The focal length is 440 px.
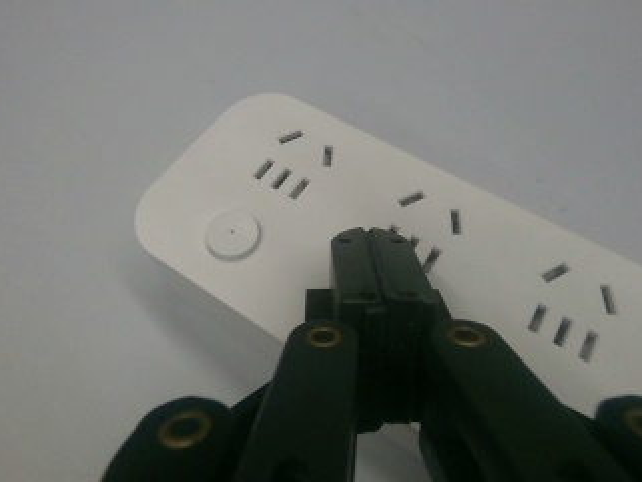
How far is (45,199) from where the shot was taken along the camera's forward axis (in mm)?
161

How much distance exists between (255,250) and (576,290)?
0.082 m

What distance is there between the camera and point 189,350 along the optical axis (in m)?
0.134

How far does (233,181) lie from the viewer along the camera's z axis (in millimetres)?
126

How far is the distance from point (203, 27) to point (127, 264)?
4.91 inches

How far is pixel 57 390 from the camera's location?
129mm

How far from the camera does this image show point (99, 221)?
0.513 ft

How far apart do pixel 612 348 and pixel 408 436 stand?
2.07 inches

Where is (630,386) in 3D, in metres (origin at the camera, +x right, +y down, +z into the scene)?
(0.070, 0.033, 0.098)

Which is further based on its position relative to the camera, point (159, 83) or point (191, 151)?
point (159, 83)

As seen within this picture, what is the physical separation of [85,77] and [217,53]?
0.194 ft

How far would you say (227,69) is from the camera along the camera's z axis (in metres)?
0.193

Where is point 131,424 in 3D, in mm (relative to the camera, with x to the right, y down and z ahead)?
(-55, 53, 124)

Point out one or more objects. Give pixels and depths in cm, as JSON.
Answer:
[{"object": "white power strip", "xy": [496, 262], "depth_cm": 11.3}]

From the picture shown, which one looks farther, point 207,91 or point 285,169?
point 207,91

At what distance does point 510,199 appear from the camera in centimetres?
15.9

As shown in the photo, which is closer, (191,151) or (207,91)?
(191,151)

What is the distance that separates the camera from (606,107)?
0.593 feet
